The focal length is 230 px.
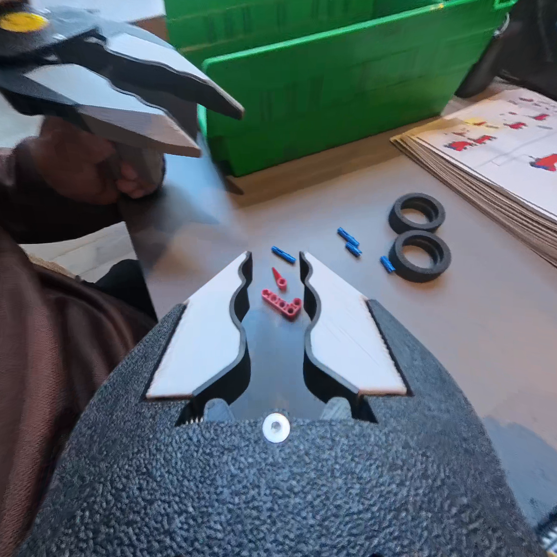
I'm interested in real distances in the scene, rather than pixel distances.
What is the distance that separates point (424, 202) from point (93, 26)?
27.4 centimetres

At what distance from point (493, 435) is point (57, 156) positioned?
0.35m

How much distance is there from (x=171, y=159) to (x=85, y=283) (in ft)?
0.65

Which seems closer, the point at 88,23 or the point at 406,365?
the point at 406,365

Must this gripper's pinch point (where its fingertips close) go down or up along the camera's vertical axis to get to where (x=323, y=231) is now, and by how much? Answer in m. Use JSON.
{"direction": "up", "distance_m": 0.029}

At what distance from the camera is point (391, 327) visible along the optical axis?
3.28 inches

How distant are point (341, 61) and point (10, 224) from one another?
1.101ft

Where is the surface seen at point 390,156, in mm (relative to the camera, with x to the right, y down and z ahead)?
(123, -133, 256)

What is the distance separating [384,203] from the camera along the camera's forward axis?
0.23 m

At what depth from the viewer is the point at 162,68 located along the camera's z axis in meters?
0.14

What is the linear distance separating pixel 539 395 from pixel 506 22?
1.182ft

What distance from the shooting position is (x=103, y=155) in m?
0.18

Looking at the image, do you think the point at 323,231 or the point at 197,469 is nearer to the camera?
the point at 197,469

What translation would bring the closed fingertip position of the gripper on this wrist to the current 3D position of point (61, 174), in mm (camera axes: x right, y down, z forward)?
(-179, -72, 40)

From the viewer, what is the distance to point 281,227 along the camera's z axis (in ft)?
0.72

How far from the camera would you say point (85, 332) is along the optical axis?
189mm

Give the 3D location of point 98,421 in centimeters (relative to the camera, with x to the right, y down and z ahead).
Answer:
(-4.3, 3.4, 5.6)

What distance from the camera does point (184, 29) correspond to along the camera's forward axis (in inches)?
10.95

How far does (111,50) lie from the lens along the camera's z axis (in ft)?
0.48

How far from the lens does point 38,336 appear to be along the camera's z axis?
15.7 centimetres

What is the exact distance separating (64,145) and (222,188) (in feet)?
0.41

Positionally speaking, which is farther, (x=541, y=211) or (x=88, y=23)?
(x=541, y=211)

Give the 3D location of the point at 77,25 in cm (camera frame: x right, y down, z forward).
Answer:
(-12.8, -16.1, 14.9)

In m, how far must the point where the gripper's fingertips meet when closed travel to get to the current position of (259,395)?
0.09

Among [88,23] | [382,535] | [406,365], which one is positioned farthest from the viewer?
[88,23]

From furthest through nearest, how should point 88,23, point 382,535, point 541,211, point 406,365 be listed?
point 541,211 > point 88,23 > point 406,365 > point 382,535

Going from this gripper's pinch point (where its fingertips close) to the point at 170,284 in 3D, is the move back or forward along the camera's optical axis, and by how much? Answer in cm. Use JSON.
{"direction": "forward", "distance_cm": 4.4}
